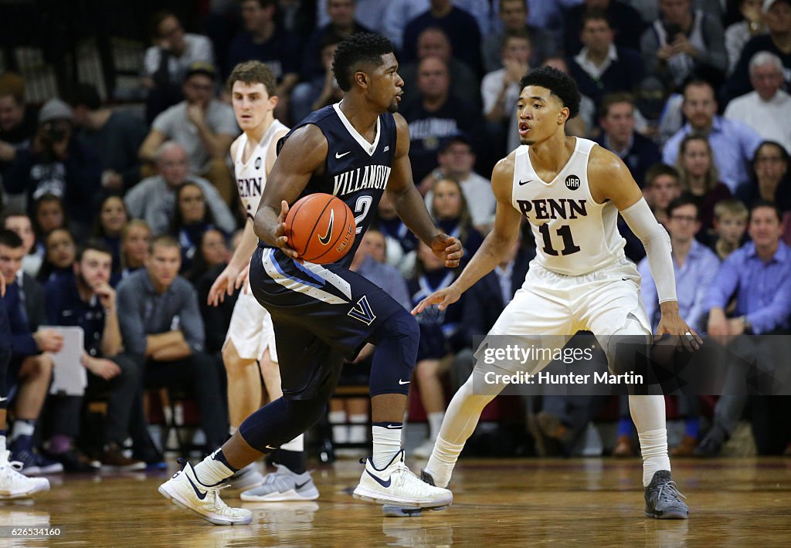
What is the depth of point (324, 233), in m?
8.641
